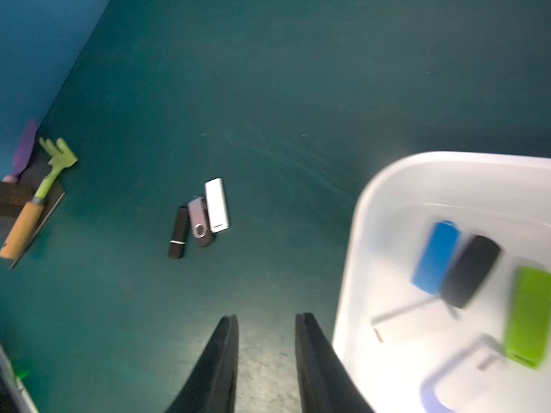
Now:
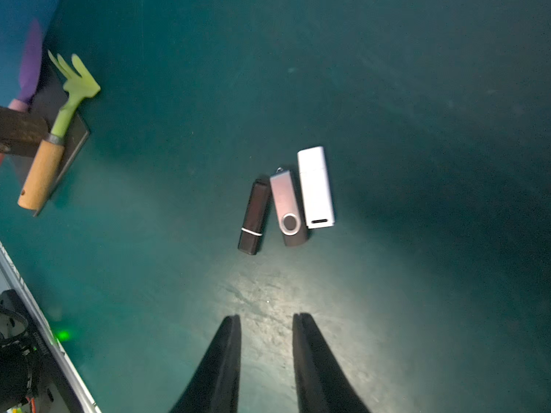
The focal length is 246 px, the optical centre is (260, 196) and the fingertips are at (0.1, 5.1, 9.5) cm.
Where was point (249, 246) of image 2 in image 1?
[175, 253]
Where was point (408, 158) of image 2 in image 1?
[267, 178]
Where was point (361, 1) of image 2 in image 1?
[240, 93]
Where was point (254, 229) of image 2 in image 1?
[179, 240]
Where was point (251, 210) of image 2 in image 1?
[177, 227]
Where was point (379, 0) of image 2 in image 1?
[249, 92]
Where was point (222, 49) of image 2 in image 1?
[162, 126]
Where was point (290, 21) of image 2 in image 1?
[203, 106]
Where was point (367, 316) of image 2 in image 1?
[251, 285]
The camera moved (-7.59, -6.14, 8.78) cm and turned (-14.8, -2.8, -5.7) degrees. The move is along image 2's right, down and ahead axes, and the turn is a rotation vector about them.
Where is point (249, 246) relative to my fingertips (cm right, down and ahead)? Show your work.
In image 1: (175, 253)
Lens distortion: small
Without the rotation = (175, 253) rotated by (14.8, 2.8, 5.7) degrees = (188, 180)
Disparity in y = 180 - 246 = -66 px
Pixels from centre = 180 - 196 = -16 px
Depth = (focal length · move down - pixels from centre · move ahead) / disparity = (246 · (-6.14) - (-16) · 8.78) / (-66) = (-1510.44 - (-140.48)) / (-66) = -1369.96 / (-66) = 20.8 cm
Right of the camera ≈ -0.9 cm
Down from the camera ≈ 3.9 cm
From the fingertips = (right, down, depth) - fingertips = (-0.9, 3.9, 20.8) - (0.1, 5.1, 9.5) = (-1.0, -1.2, 11.3) cm
Would closing now pinch that exact spot? no
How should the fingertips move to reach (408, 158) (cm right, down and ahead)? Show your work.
In image 1: (267, 178)
Lens distortion: small
Without the rotation = (267, 178) rotated by (14.8, 2.8, 5.7) degrees = (285, 113)
Disparity in x = 285 - 408 = -123 px
Pixels from centre = 285 - 260 = 25 px
Depth = (focal length · move right - pixels from centre · move ahead) / disparity = (246 · (-7.59) - 25 · 8.78) / (-123) = (-1867.14 - 219.5) / (-123) = -2086.64 / (-123) = 17.0 cm
Right of the camera ≈ 10.2 cm
Down from the camera ≈ -2.4 cm
From the fingertips = (right, down, depth) - fingertips = (10.2, -2.4, 17.0) - (0.1, 5.1, 9.5) = (10.1, -7.5, 7.5) cm
Would closing now pinch that exact spot? no
